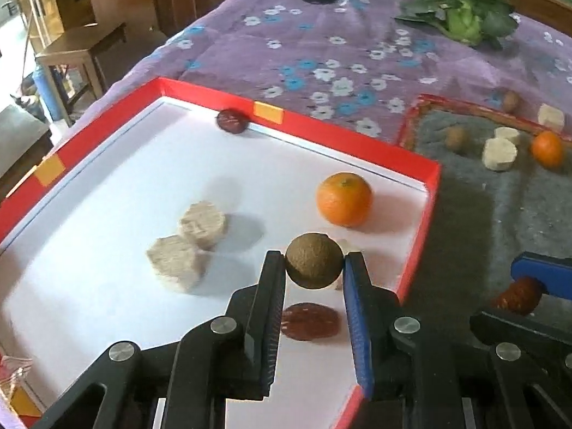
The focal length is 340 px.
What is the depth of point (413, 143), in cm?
27.1
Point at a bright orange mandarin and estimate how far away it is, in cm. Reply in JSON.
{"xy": [344, 199], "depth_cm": 19.4}
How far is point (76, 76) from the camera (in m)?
1.46
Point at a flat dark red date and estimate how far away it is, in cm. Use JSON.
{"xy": [311, 321], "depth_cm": 15.3}
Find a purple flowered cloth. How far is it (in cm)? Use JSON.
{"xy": [317, 56], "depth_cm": 36.8}
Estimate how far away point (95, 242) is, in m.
0.19
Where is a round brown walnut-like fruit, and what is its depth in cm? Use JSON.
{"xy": [314, 266], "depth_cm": 11.6}
